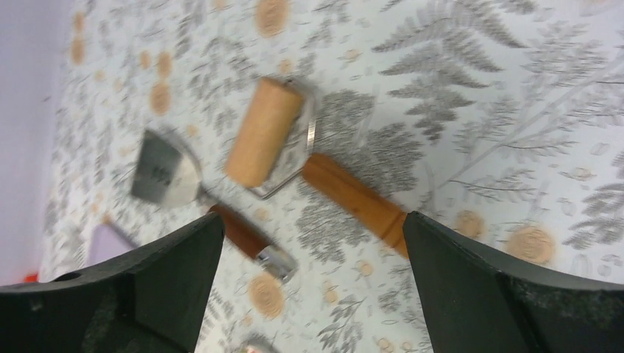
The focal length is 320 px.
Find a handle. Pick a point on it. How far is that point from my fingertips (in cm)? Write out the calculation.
Where the fingertips would meet: pixel (313, 219), depth ≈ 14.9 cm
Handle: pixel (380, 215), depth ≈ 23.4 cm
Ahead = object depth - fingertip depth = 23.4 - 14.9 = 8.5 cm
Right of the fingertips ≈ 4.9 cm
Down from the fingertips ≈ 0.7 cm
Straight-line distance = √(ahead² + right² + down²) = √(8.5² + 4.9² + 0.7²) = 9.8 cm
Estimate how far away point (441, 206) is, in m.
0.239
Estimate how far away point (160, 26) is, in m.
0.368
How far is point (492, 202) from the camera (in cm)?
22.2
